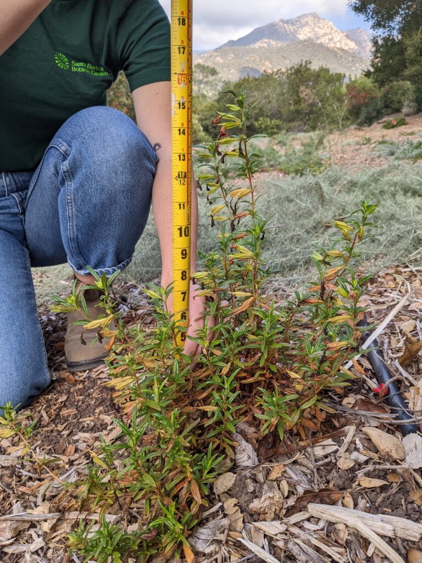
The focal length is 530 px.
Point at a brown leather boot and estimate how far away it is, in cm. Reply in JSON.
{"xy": [85, 337], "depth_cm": 85.9}
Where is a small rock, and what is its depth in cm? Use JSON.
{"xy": [386, 443], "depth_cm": 58.9}
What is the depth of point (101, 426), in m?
0.718
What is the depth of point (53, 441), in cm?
71.3
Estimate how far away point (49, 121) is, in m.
0.903
